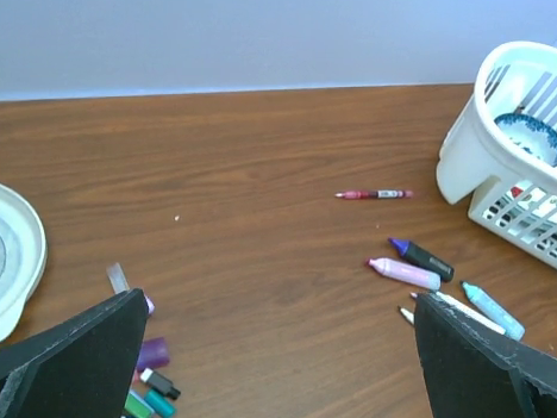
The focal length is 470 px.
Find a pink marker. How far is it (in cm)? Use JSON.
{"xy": [387, 267], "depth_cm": 59.0}
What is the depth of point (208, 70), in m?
0.659
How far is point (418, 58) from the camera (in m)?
0.799
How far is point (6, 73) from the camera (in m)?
0.551
